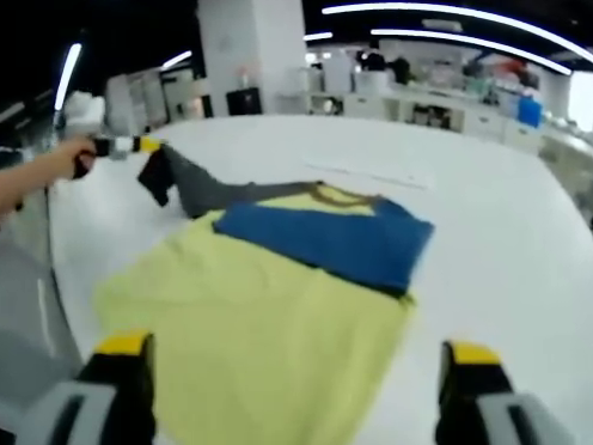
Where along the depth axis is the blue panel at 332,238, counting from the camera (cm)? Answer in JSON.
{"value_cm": 33.5}

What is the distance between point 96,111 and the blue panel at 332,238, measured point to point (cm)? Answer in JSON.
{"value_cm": 42.7}

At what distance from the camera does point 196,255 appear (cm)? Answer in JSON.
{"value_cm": 33.6}

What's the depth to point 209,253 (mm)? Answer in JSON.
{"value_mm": 337}

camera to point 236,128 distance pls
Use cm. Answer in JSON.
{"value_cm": 109.9}

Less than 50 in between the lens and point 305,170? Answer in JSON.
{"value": true}

